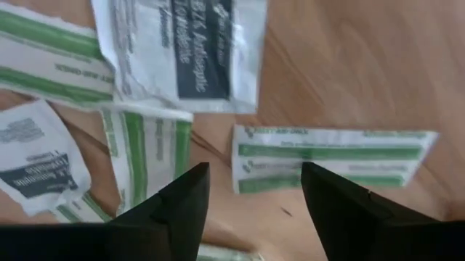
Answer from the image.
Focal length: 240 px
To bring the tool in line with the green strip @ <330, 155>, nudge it right.
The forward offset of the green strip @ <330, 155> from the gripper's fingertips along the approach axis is 0.7 cm.
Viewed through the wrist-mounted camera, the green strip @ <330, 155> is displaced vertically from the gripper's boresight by 0.4 cm up.
